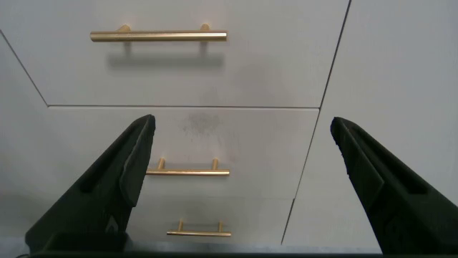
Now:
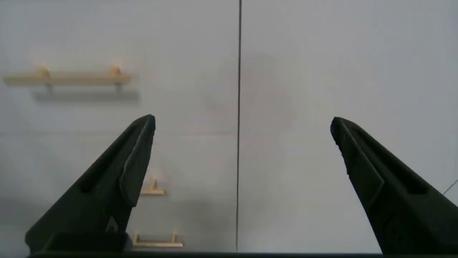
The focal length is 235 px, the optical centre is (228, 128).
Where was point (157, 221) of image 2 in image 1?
[206, 208]
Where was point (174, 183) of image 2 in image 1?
[236, 164]
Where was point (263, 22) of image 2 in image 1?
out of view
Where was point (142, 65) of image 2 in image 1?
[236, 21]
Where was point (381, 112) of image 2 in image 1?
out of view
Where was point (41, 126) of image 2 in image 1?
[109, 97]
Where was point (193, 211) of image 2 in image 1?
[247, 196]
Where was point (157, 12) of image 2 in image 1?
out of view
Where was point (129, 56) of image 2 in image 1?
[225, 10]
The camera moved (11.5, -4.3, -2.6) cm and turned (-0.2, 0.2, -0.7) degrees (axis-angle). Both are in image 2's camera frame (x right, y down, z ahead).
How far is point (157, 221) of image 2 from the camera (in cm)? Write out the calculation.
Match in image 1: (206, 208)
Lens distortion: small
Corrected for the turn = (206, 208) rotated by (0.2, -0.2, 0.7) degrees = (204, 207)
Parallax in x = 204 − 157 = 47 px
Pixels from centre = 204 − 228 = -24 px
Depth = (focal length × move right − pixels from centre × move ahead) / parallax = (235 × 11.5 − (-24) × (-2.6)) / 47 = (2702.5 − 62.4) / 47 = 2640.1 / 47 = 56.2 cm
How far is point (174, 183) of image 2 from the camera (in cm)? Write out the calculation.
Match in image 1: (236, 164)
Lens distortion: small
Corrected for the turn = (236, 164) rotated by (0.2, -0.2, 0.7) degrees = (235, 163)
Parallax in x = 235 − 174 = 61 px
Pixels from centre = 235 − 228 = 7 px
Depth = (focal length × move right − pixels from centre × move ahead) / parallax = (235 × 11.5 − 7 × (-2.6)) / 61 = (2702.5 − (-18.2)) / 61 = 2720.7 / 61 = 44.6 cm
